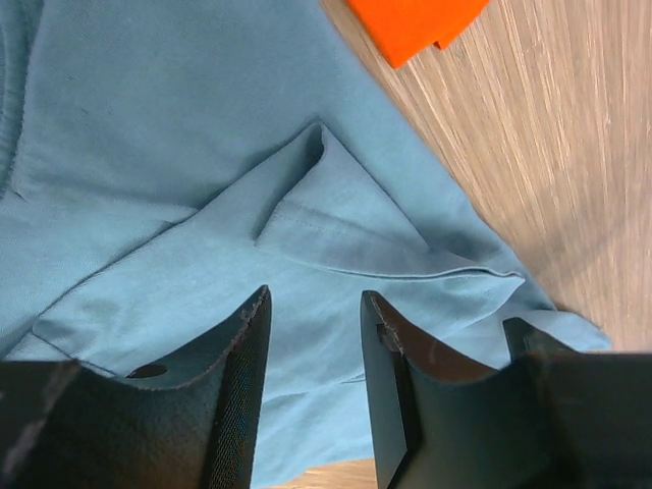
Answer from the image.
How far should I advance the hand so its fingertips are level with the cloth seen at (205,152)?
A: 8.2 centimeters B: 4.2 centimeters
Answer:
B
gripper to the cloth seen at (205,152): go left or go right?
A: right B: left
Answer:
B
